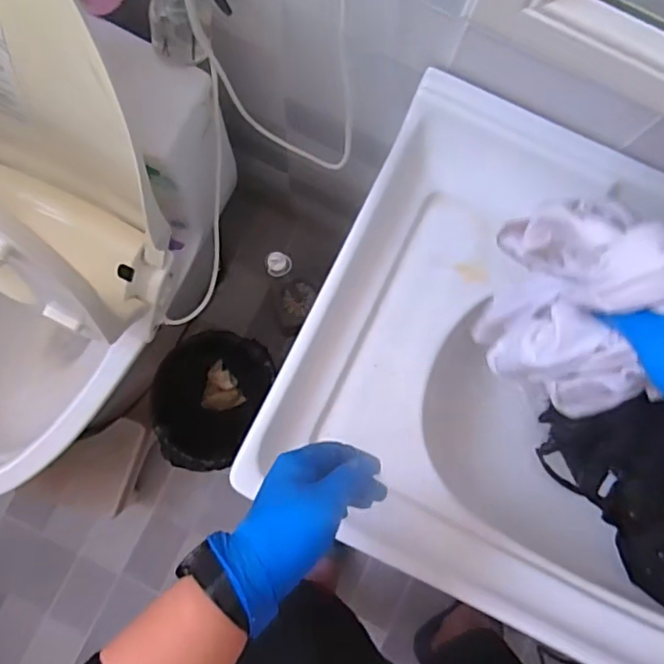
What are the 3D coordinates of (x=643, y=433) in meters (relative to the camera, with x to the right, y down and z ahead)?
(0.376, 0.123, 0.718)

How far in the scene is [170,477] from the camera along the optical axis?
139.9cm

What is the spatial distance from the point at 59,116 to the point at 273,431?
1.419 feet

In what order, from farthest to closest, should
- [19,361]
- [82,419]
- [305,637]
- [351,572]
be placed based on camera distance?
[351,572] → [19,361] → [82,419] → [305,637]

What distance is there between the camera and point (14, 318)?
1.13 m

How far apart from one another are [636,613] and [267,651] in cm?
46.3

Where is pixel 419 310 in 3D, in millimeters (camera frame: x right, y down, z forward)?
(99, -25, 665)

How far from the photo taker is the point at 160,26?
70.8 centimetres

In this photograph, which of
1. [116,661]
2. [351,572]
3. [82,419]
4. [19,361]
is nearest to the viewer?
[116,661]

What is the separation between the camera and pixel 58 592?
139.8cm

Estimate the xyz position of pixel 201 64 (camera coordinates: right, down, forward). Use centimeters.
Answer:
(-16.8, -34.5, 74.6)

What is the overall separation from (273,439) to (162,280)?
1.399 ft

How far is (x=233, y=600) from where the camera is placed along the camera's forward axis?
39.1 cm

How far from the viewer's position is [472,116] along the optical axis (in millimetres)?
634

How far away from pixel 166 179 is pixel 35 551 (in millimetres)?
1031

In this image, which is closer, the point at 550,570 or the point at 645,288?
the point at 645,288

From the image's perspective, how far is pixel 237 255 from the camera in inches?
60.08

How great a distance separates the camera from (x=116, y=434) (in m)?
1.32

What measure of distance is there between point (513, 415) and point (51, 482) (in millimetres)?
1076

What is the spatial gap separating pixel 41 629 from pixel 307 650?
3.025ft

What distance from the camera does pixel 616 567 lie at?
2.452 feet

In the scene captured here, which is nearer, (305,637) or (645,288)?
(645,288)

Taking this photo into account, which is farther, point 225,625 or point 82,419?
point 82,419
